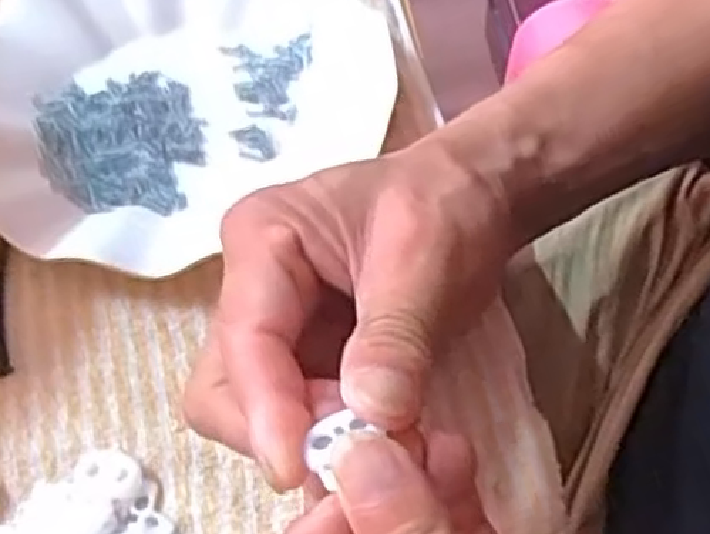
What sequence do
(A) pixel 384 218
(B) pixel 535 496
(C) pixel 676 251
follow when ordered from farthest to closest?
1. (C) pixel 676 251
2. (B) pixel 535 496
3. (A) pixel 384 218

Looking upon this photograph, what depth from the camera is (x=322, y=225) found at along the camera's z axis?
26.3cm

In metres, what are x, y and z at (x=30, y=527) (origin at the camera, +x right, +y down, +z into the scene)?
(-0.104, 0.084, 0.299)

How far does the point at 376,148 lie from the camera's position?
37.3cm

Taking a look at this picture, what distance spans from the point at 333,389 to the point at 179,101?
199 millimetres

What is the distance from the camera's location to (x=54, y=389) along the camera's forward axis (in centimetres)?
33.6

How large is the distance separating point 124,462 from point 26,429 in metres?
0.041

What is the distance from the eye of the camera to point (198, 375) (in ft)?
0.864

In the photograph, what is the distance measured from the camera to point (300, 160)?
38.7cm

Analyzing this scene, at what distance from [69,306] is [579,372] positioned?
218 mm

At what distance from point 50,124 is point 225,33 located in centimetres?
8.9

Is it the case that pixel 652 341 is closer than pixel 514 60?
Yes

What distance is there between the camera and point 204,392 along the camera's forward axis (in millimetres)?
261

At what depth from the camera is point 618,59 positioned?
333 millimetres

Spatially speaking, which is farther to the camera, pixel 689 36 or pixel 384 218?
pixel 689 36

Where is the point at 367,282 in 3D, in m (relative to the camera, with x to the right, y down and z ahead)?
(0.004, 0.004, 0.259)

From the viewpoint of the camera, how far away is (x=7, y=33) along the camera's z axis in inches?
16.09

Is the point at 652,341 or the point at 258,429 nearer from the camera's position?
the point at 258,429

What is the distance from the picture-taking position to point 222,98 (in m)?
0.407

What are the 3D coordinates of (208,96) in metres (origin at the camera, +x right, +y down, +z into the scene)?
(-0.064, -0.074, 0.407)

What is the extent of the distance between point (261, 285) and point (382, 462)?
0.062 m

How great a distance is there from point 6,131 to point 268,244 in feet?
0.602

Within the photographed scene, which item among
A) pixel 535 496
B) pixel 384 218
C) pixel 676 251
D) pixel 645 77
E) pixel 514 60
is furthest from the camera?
pixel 514 60
